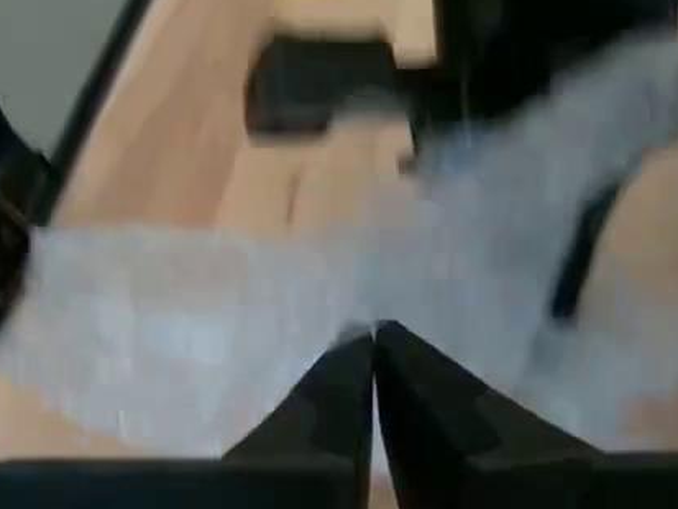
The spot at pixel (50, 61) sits 0.360 m from the camera.
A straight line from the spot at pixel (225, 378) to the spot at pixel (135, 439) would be 0.051 m long.
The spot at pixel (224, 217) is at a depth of 0.313 m.
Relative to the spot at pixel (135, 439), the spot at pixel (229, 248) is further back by 0.049 m.
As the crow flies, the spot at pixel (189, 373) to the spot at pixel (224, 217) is 0.094 m.
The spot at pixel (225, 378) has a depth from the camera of 0.263 m.
